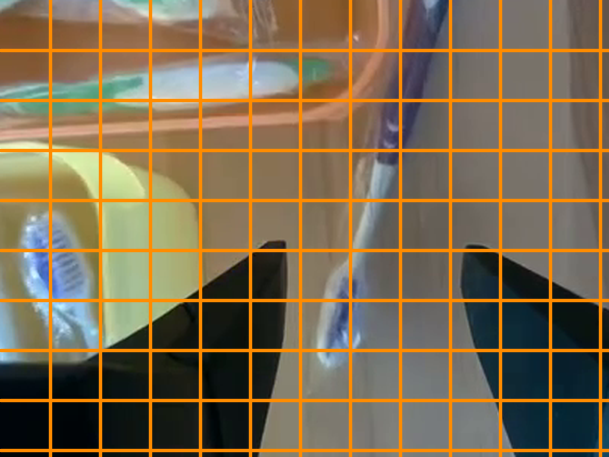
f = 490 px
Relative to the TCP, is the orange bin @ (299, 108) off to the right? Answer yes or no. No
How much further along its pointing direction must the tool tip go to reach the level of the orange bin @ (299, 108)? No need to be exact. 65 mm
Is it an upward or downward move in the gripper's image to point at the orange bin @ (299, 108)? Up
